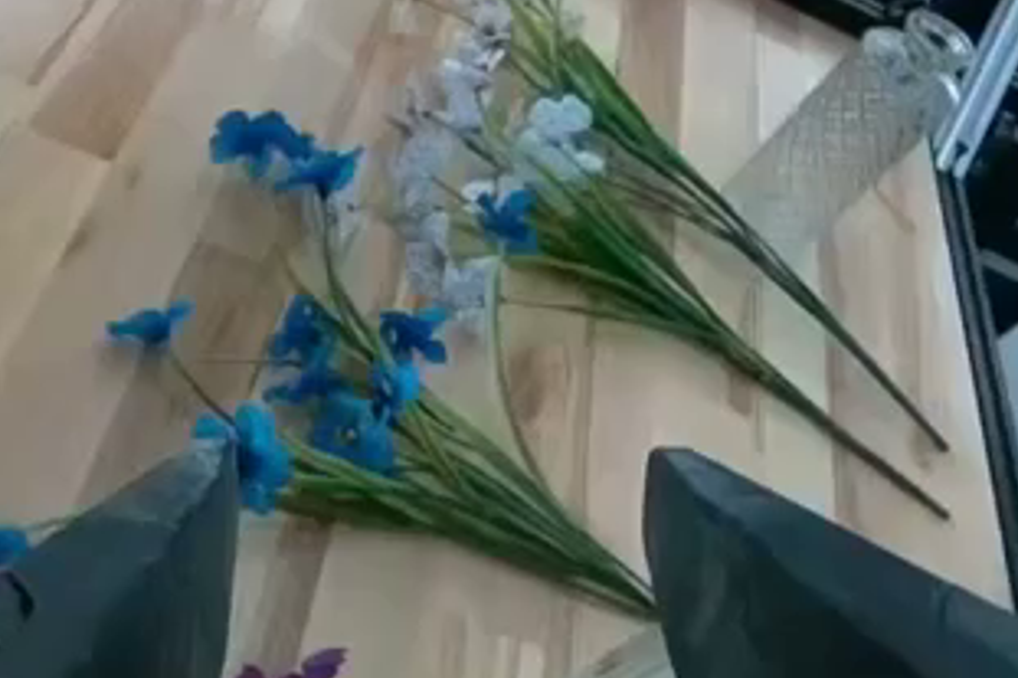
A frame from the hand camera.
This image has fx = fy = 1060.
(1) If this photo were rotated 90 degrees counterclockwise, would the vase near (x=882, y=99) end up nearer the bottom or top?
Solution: top
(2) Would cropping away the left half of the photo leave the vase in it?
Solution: yes
